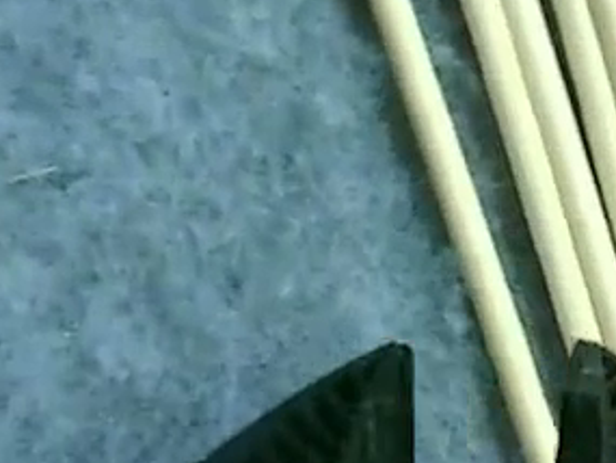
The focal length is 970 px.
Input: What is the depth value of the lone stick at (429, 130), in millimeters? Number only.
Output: 143
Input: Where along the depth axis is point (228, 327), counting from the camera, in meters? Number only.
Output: 0.149
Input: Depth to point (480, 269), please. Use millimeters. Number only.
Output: 144
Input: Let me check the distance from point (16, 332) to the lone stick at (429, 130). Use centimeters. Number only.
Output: 6.6
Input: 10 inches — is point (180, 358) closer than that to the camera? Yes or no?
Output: yes
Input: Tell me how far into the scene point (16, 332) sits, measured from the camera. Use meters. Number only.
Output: 0.151
